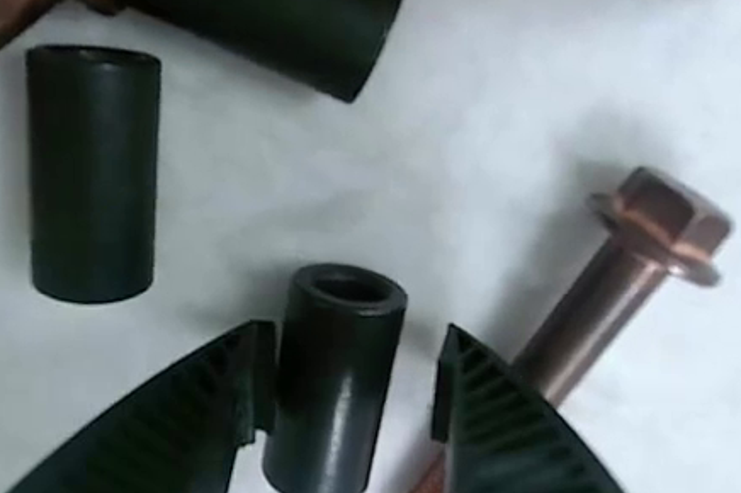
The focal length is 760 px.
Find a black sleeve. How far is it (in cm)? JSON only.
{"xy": [337, 402], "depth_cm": 11.5}
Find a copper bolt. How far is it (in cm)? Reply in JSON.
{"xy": [595, 325], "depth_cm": 11.4}
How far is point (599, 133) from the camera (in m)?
0.11
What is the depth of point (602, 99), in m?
0.11
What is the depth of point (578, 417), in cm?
12.8
